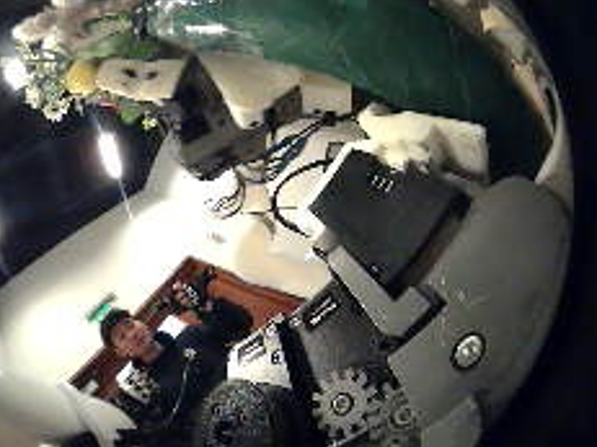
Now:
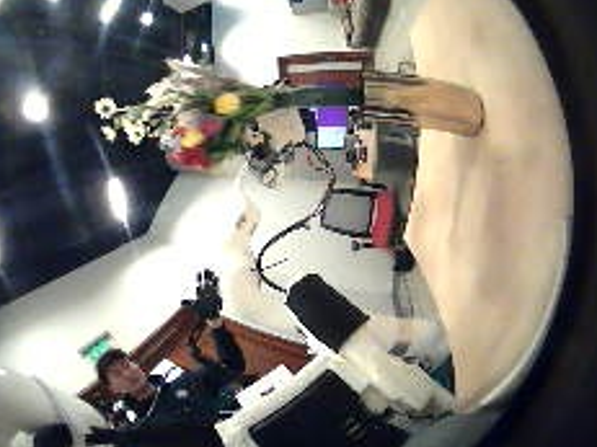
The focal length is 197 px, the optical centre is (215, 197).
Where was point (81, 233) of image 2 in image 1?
[76, 196]
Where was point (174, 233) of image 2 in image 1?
[172, 187]
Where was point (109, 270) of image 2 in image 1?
[108, 229]
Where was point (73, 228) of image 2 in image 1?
[68, 192]
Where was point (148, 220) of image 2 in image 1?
[144, 176]
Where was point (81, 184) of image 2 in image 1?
[70, 147]
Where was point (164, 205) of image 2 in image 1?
[158, 159]
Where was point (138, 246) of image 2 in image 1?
[135, 203]
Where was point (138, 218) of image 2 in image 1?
[132, 174]
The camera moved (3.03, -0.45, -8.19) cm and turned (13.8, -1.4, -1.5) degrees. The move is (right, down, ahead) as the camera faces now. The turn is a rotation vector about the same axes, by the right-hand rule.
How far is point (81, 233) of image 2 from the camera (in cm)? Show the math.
Match in image 1: (76, 196)
Lens distortion: too large to triangulate
Estimated depth ~ 256.3 cm
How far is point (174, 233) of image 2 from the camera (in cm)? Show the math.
Match in image 1: (172, 187)
Lens distortion: small
Without the rotation = (172, 187) rotated by (-13.8, 1.4, 1.5) degrees = (176, 234)
Parallax in x = 176 - 174 = 2 px, too small to triangulate
Estimated depth ~ 314.3 cm
